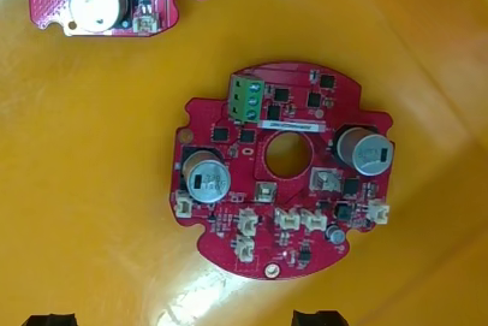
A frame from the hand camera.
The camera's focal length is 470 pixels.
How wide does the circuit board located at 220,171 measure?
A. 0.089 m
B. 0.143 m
A. 0.089 m
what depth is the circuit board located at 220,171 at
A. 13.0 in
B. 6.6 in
B. 6.6 in
